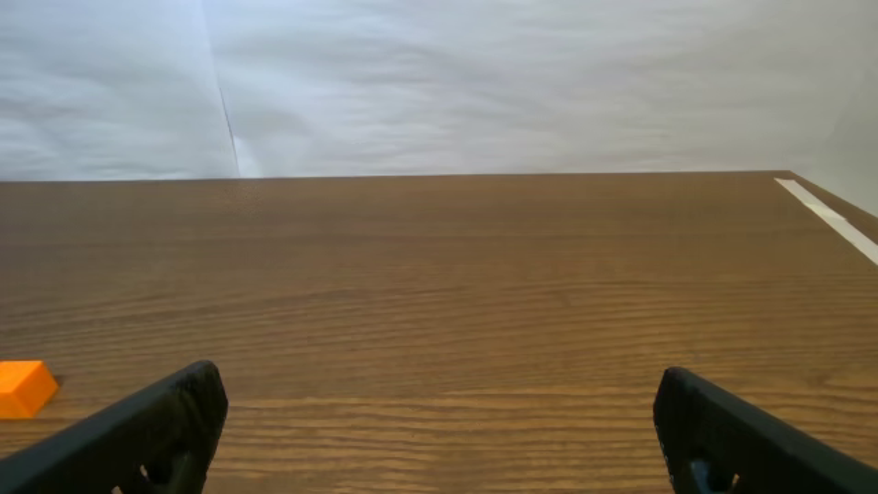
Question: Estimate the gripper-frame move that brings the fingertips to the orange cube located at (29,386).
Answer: It's 0.271 m to the left, 0.143 m down and 0.138 m forward.

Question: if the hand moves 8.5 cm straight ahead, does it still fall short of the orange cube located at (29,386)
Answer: yes

